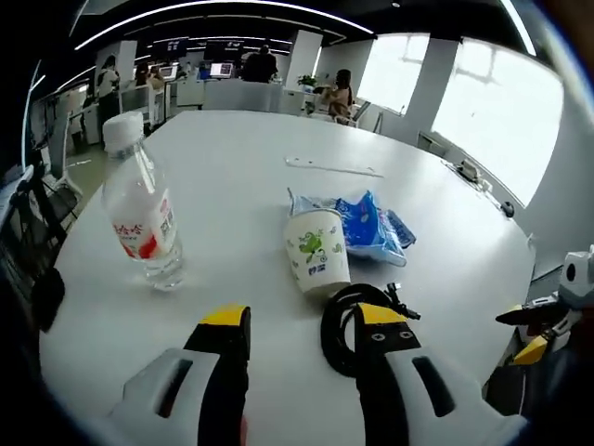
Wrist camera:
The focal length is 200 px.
Does pixel (463, 170) fall at a range of less than 0.5 meters from the camera? Write 1 for yes and 0 for no. Answer: 0
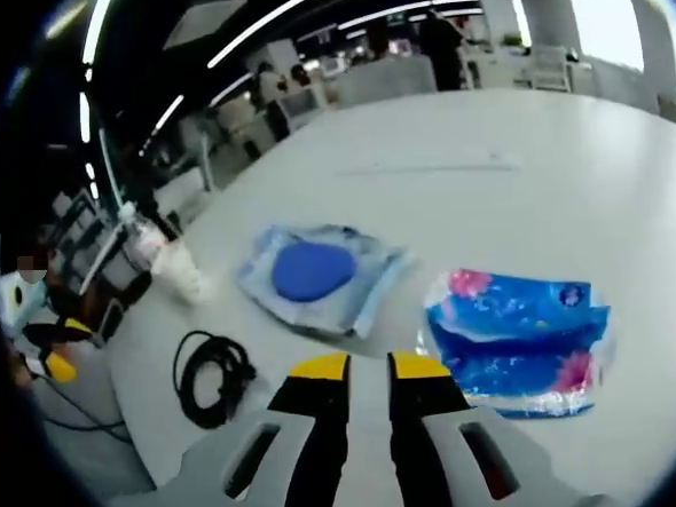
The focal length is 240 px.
Does pixel (393, 142) fall at a range of less than 0.2 meters from the camera? Write 1 for yes and 0 for no. Answer: 0
